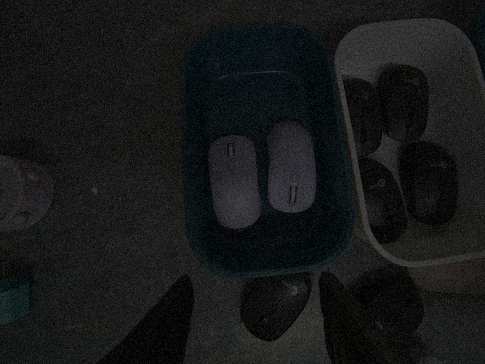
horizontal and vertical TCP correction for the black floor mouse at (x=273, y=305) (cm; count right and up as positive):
1.8, -13.3
